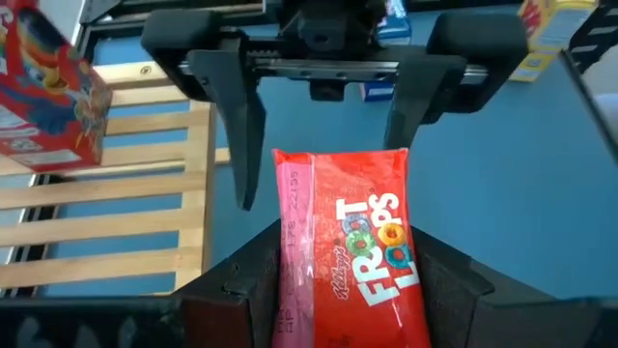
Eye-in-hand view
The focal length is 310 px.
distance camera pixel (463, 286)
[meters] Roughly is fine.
0.06 meters.
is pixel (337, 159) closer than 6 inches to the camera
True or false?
True.
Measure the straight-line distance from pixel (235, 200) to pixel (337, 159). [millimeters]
320 millimeters.
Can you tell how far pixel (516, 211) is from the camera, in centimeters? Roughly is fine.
38 centimeters.
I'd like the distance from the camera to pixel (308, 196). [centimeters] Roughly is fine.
9 centimeters.
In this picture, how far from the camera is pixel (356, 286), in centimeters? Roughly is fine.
8 centimeters.
